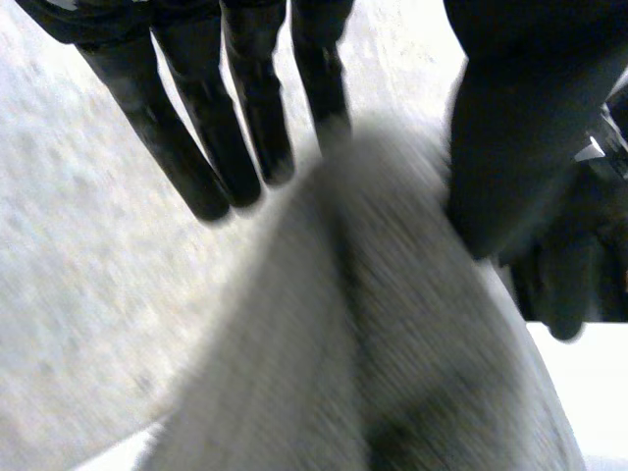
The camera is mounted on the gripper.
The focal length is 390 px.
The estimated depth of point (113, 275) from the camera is 59.5 cm.
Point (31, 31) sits 55.7 cm from the camera.
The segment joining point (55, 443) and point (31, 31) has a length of 58.3 cm.
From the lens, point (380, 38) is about 93.3 cm away.
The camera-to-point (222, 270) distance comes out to 73.1 cm.
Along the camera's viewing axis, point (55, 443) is 51.6 cm out.
